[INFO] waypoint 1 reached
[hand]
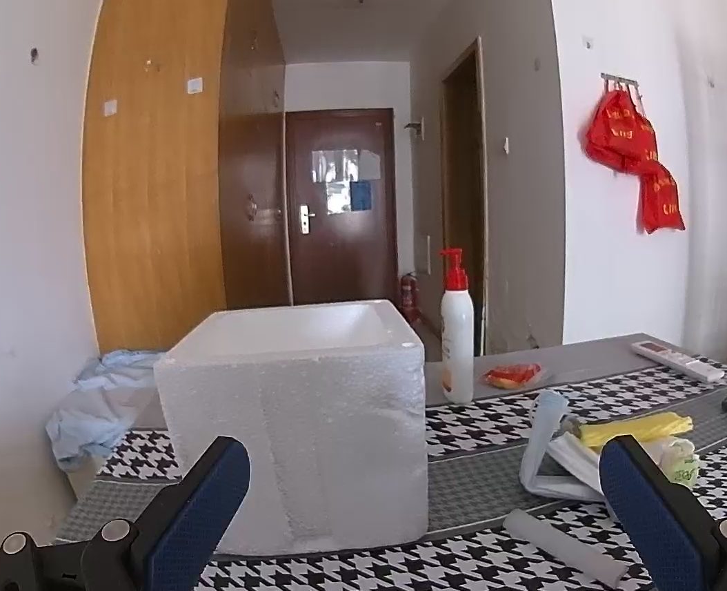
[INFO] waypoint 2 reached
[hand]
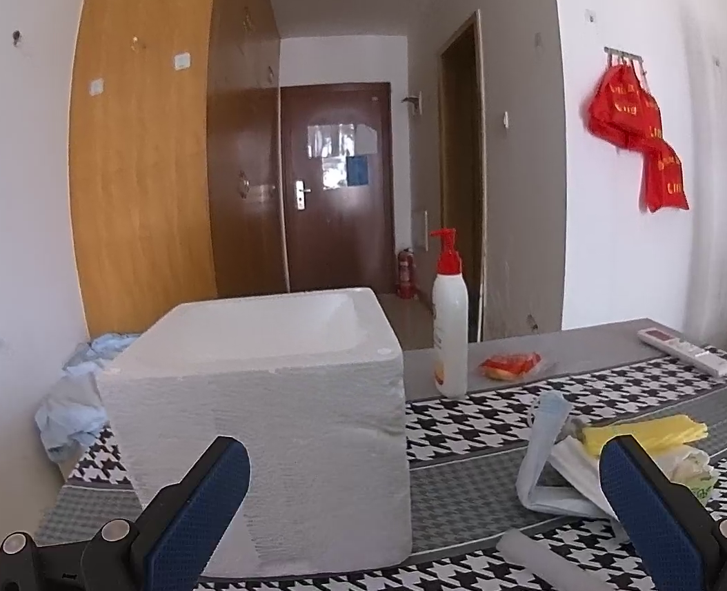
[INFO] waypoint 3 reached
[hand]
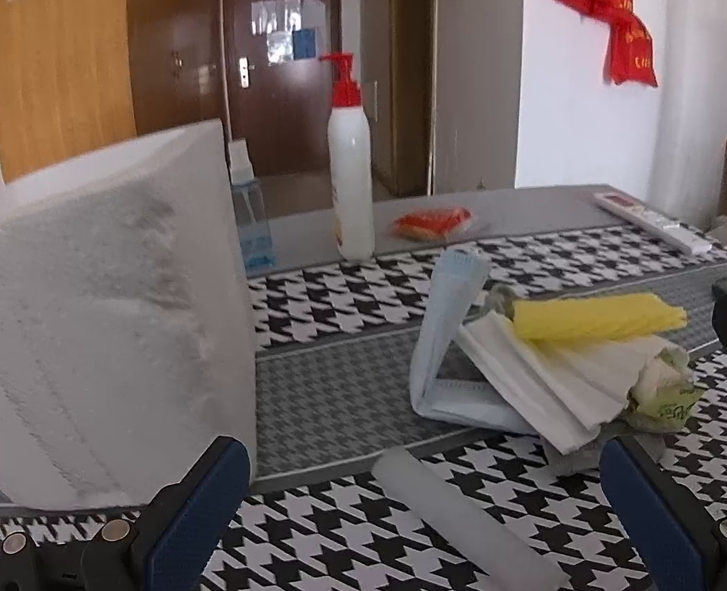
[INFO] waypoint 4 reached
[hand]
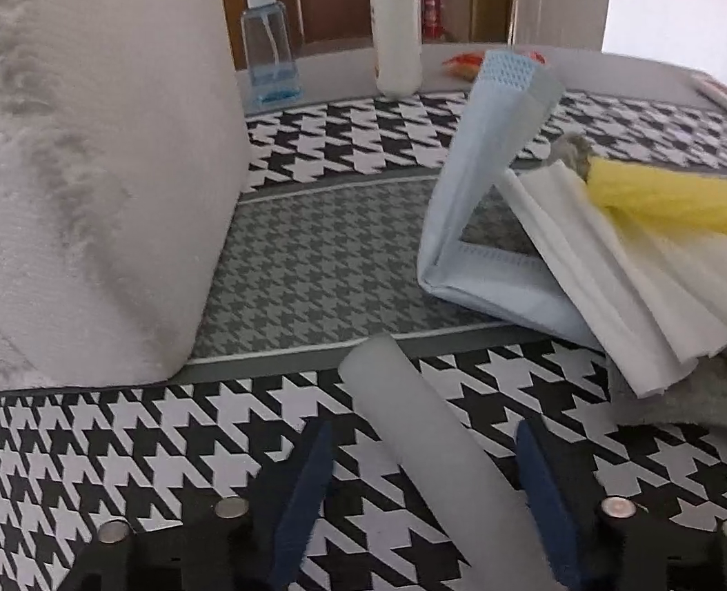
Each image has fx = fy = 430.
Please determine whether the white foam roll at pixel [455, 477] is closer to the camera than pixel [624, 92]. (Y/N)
Y
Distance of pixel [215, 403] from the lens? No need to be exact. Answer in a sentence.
Pixel [215, 403] lies at roughly 15 centimetres from the camera.
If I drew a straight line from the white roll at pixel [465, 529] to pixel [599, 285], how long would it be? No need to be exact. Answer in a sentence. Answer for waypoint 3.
The real-world distance between the white roll at pixel [465, 529] and pixel [599, 285] is approximately 28 centimetres.
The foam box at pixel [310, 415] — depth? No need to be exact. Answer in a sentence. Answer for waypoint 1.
The estimated depth of the foam box at pixel [310, 415] from the camera is 26 centimetres.
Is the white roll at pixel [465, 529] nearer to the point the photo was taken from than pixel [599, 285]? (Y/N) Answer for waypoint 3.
Y
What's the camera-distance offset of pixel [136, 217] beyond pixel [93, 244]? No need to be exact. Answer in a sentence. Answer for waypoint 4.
Behind pixel [93, 244], at a greater camera distance, sits pixel [136, 217], by 2 centimetres.
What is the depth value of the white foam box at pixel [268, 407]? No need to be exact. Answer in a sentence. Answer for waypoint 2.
The range from the camera to the white foam box at pixel [268, 407] is 21 centimetres.
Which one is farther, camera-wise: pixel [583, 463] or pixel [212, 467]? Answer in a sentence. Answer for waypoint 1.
Looking at pixel [583, 463] and pixel [212, 467], the one further back is pixel [583, 463].
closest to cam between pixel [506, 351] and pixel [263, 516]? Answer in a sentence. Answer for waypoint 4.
Of pixel [506, 351] and pixel [263, 516], nearest the camera position is pixel [263, 516].
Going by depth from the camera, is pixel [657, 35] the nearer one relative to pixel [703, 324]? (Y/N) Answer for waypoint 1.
Y
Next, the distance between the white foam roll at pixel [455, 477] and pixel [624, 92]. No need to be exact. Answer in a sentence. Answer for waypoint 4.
Pixel [624, 92] lies at a distance from the white foam roll at pixel [455, 477] of about 39 centimetres.
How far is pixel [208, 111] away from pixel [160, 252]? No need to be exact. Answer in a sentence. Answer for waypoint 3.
The Euclidean distance from pixel [208, 111] to pixel [160, 252] measures 289 centimetres.
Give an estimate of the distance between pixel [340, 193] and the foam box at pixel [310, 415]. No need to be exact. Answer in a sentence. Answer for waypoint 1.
The actual distance between pixel [340, 193] and the foam box at pixel [310, 415] is close to 384 centimetres.
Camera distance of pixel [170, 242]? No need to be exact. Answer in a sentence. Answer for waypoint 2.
Pixel [170, 242] lies at roughly 141 centimetres from the camera.
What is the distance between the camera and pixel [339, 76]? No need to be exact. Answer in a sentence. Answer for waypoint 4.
Looking through the camera, pixel [339, 76] is about 36 centimetres away.
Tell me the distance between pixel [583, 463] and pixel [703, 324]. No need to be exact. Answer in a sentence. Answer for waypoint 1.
Pixel [583, 463] and pixel [703, 324] are 198 centimetres apart.
